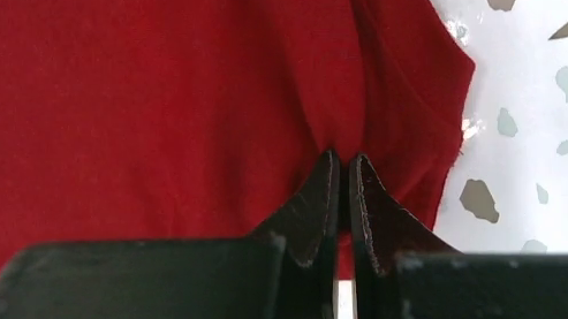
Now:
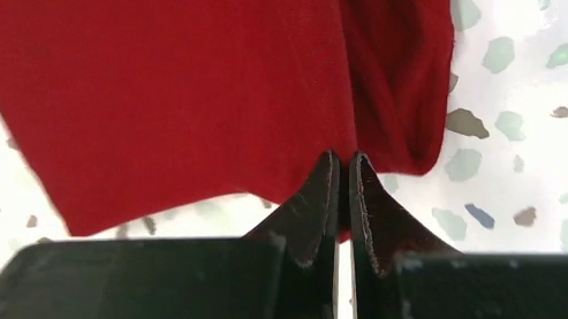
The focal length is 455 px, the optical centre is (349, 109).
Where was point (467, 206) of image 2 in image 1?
hidden
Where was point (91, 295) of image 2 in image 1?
on the gripper
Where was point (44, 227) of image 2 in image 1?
out of view
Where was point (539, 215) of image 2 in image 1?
hidden
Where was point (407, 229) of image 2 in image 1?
on the gripper
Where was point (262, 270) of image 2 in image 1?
on the gripper
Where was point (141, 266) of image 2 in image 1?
on the gripper
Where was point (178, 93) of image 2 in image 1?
out of view
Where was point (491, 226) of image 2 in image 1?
hidden
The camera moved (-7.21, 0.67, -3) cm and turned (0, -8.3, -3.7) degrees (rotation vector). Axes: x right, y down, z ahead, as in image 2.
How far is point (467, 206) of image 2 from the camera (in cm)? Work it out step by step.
Same point in image 1: hidden, so can't triangulate
Depth ≈ 21.2 cm
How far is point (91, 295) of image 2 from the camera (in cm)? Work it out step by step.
Same point in image 1: it moves with the camera, so can't triangulate
Depth ≈ 3.2 cm
